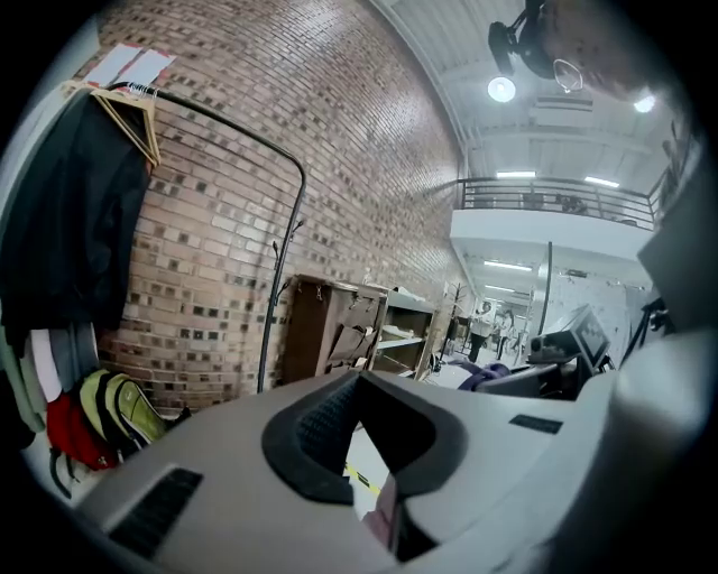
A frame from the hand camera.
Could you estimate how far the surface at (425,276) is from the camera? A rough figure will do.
2.52 metres.
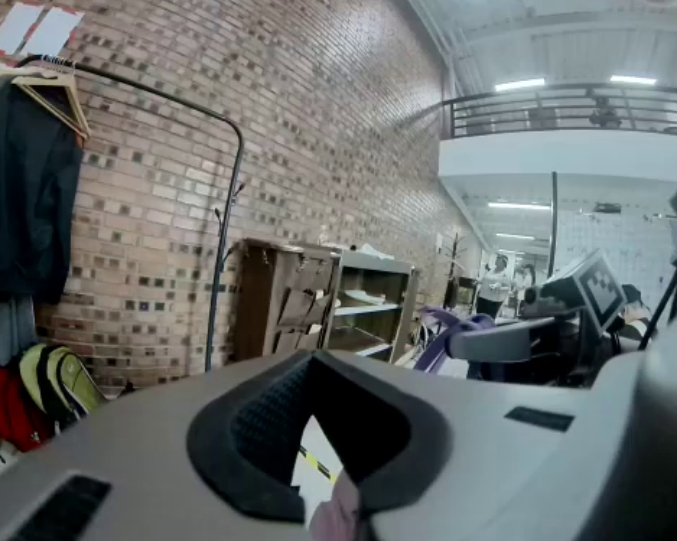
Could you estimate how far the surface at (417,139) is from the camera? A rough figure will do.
2.57 metres.
